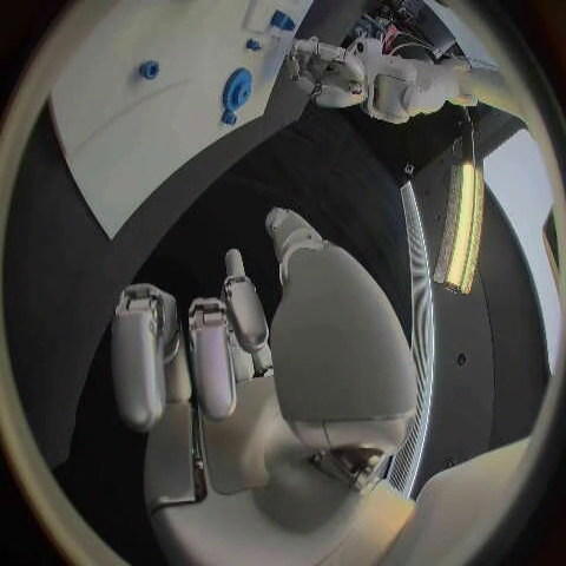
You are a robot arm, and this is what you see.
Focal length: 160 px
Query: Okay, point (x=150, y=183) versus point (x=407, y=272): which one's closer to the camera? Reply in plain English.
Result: I'd say point (x=150, y=183).
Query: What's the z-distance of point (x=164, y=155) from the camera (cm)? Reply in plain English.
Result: Its depth is about 14.7 centimetres.
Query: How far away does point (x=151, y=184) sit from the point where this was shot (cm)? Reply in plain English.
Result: Close to 15.4 centimetres.
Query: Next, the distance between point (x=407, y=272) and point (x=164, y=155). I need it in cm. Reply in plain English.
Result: approx 226.4 centimetres
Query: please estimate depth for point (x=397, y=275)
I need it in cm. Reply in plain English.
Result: About 138.8 centimetres from the camera.
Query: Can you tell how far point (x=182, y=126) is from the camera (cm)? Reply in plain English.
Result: It's about 14.3 centimetres away.
